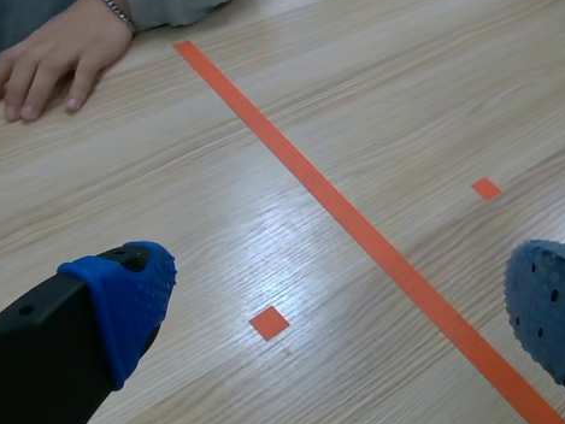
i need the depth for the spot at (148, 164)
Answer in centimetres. 41.1 centimeters.
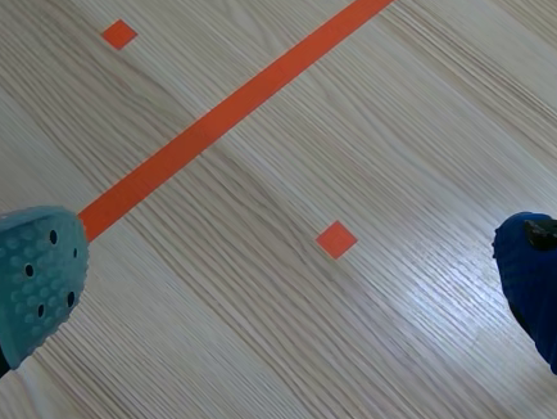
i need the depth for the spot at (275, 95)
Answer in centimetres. 36.5 centimeters.
